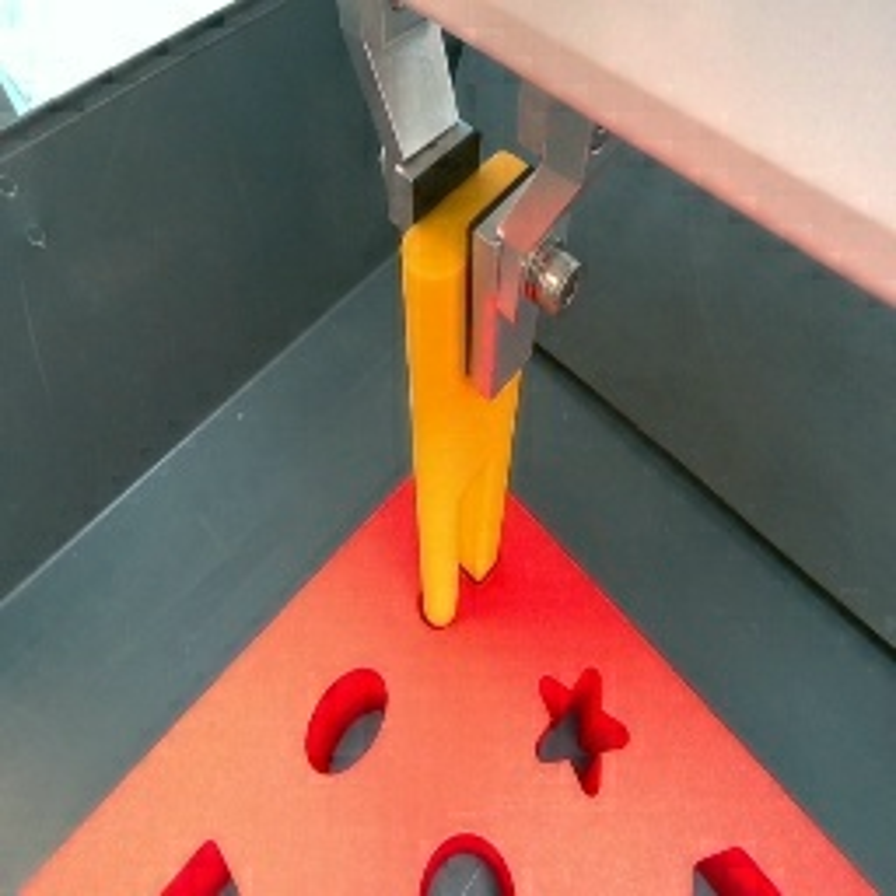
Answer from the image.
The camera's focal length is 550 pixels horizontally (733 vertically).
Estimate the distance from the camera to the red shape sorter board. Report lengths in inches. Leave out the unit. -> 10.1
